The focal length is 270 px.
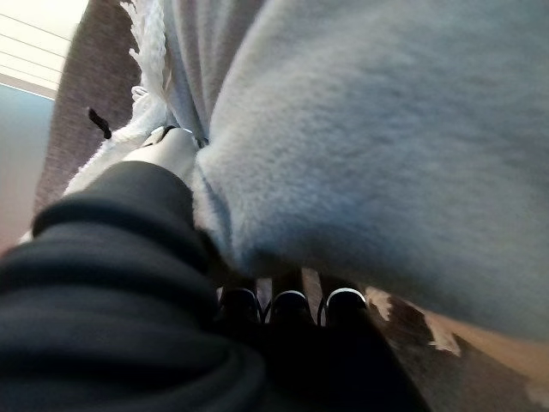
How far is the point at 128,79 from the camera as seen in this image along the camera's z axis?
2.133ft

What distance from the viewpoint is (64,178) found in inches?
24.08
